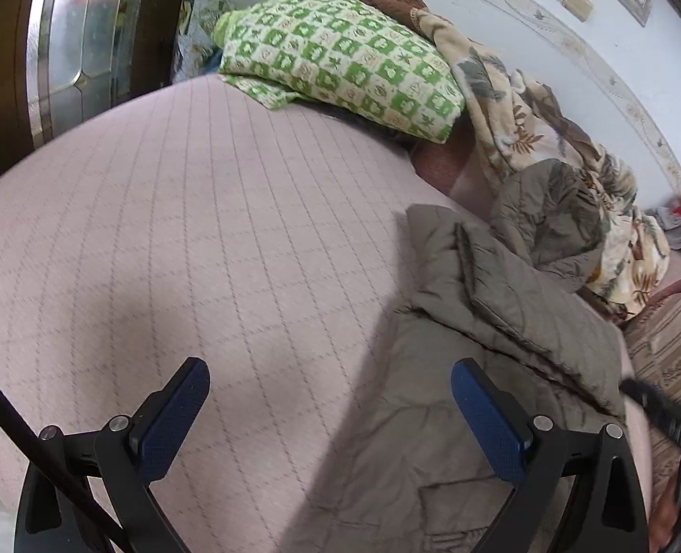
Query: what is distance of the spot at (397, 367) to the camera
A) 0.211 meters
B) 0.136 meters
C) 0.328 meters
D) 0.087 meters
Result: A) 0.211 meters
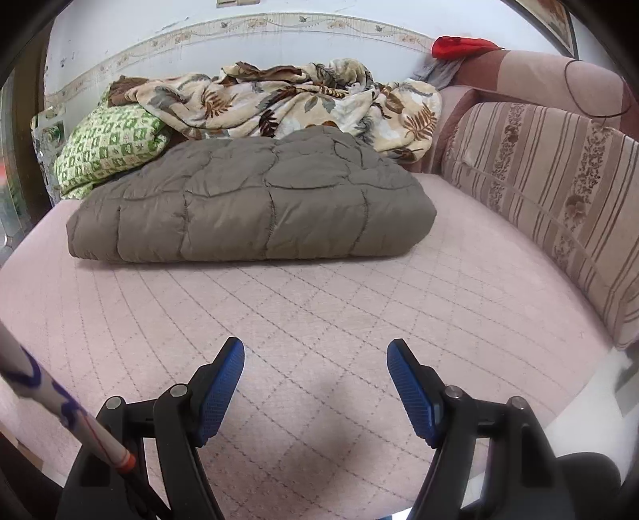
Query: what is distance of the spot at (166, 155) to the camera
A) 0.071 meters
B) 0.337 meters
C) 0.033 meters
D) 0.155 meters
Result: B) 0.337 meters
